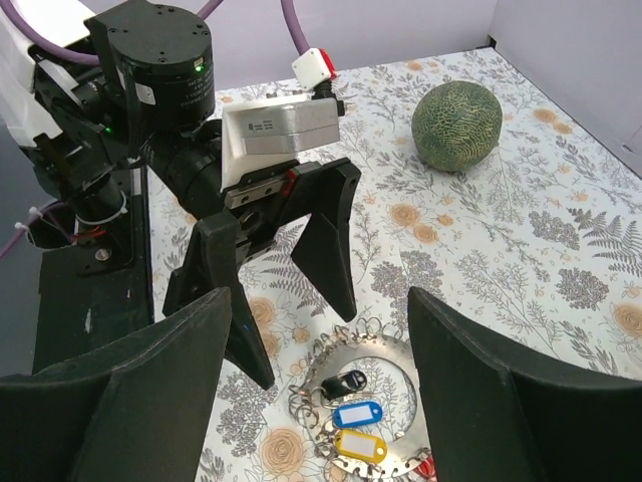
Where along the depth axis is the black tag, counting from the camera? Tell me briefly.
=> Close to 39.8 cm.
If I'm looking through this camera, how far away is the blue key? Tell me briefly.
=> It's roughly 37.7 cm from the lens.
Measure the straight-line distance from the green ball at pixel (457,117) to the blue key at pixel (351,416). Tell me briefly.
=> Best guess: 37.5 cm.
